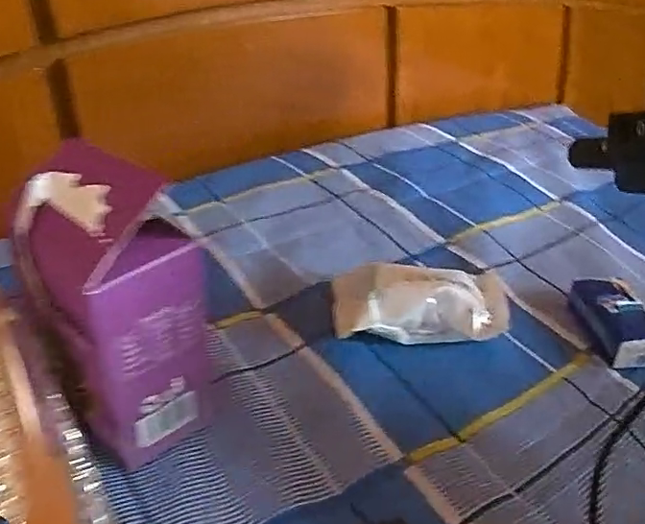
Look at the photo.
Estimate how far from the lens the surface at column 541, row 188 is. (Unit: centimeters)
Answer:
59 cm
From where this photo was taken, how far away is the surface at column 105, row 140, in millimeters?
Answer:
535 mm
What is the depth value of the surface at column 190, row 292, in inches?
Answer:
10 in
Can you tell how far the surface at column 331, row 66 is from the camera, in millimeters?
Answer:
650 mm
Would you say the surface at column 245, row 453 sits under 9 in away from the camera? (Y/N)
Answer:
N
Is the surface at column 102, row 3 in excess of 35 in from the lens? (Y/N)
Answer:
N
